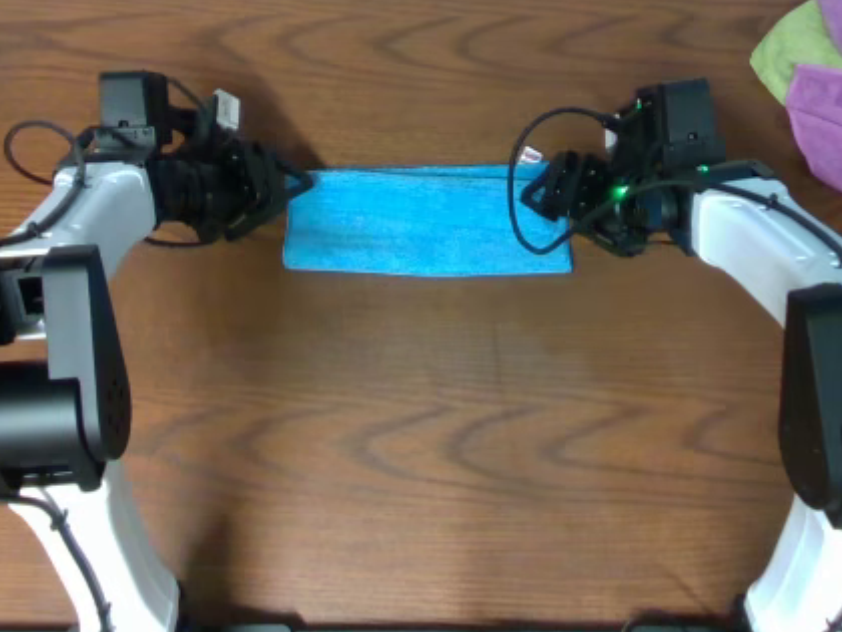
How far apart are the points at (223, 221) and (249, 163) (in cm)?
6.6
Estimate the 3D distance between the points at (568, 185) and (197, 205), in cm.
33.9
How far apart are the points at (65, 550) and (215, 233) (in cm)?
37.2
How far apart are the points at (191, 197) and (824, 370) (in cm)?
54.7
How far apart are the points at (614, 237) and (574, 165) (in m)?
0.077
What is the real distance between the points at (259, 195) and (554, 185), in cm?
27.0
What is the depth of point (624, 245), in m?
0.864
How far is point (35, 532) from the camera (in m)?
0.567
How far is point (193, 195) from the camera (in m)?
0.812
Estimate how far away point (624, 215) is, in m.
0.813
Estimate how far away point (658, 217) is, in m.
0.713
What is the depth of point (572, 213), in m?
0.830
